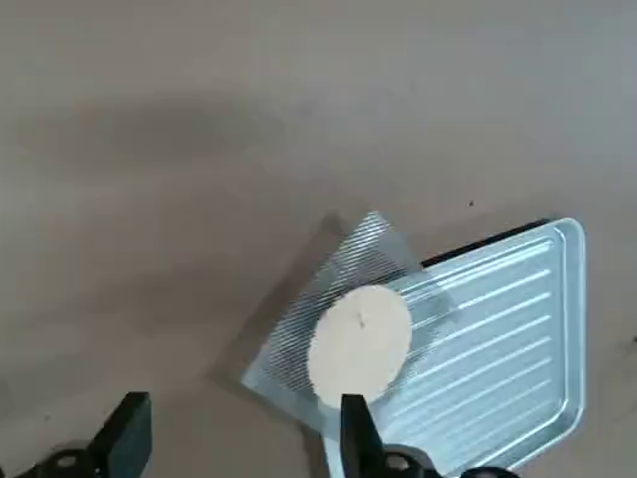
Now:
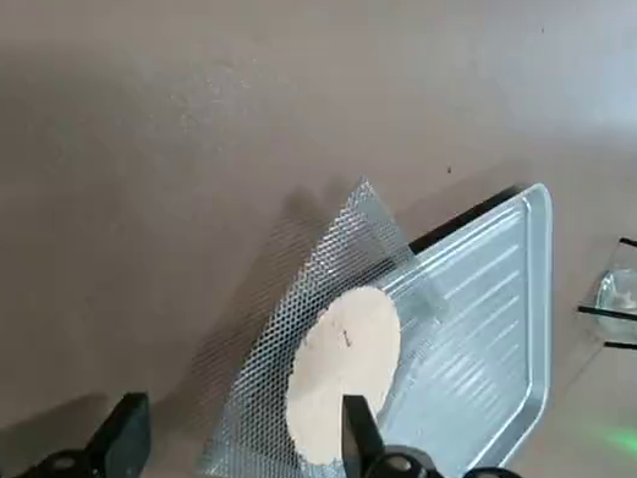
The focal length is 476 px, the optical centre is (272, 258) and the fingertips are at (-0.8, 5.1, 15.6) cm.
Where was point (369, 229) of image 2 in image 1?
[380, 244]
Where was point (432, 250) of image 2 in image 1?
[444, 265]
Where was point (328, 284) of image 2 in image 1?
[344, 279]
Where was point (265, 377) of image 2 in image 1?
[293, 335]
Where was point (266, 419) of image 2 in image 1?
[293, 363]
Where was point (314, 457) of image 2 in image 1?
[330, 401]
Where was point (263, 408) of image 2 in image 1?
[290, 356]
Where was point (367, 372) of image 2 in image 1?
[379, 351]
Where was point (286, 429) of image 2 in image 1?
[307, 374]
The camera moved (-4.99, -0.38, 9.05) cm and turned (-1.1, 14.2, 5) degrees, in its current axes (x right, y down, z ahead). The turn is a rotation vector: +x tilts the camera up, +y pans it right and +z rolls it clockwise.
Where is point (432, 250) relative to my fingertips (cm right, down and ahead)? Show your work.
Same point in image 1: (444, 265)
Lens distortion: small
Corrected for the turn = (444, 265) rotated by (1.1, -14.2, -5) degrees = (319, 246)
Parallax in x = 319 - 432 = -113 px
Pixels from centre = 319 - 272 = 47 px
Depth = (focal length * move right - pixels from centre * move ahead) / parallax = (476 * (-4.99) - 47 * 9.05) / (-113) = (-2375.24 - 425.35) / (-113) = -2800.59 / (-113) = 24.8 cm
Right of the camera = (x - centre x) * depth / focal length = (432 - 272) * 24.8 / 476 = 8.3 cm
Down from the camera = (y - centre y) * depth / focal length = (250 - 258) * 24.8 / 476 = -0.4 cm
From the fingertips = (right, down, depth) - fingertips = (8.3, -0.4, 24.8) - (-0.8, 5.1, 15.6) = (9.1, -5.5, 9.2) cm
Between the fingers? no
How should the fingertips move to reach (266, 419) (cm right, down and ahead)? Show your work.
Same point in image 1: (293, 363)
Lens distortion: small
Corrected for the turn = (293, 363) rotated by (1.1, -14.2, -5) degrees = (183, 358)
Parallax in x = 183 - 266 = -83 px
Pixels from centre = 183 - 272 = -89 px
Depth = (focal length * move right - pixels from centre * move ahead) / parallax = (476 * (-4.99) - (-89) * 9.05) / (-83) = (-2375.24 - (-805.45)) / (-83) = -1569.79 / (-83) = 18.9 cm
Right of the camera = (x - centre x) * depth / focal length = (266 - 272) * 18.9 / 476 = -0.2 cm
Down from the camera = (y - centre y) * depth / focal length = (419 - 258) * 18.9 / 476 = 6.4 cm
From the fingertips = (right, down, depth) - fingertips = (-0.2, 6.4, 18.9) - (-0.8, 5.1, 15.6) = (0.6, 1.3, 3.3) cm
Between the fingers? no
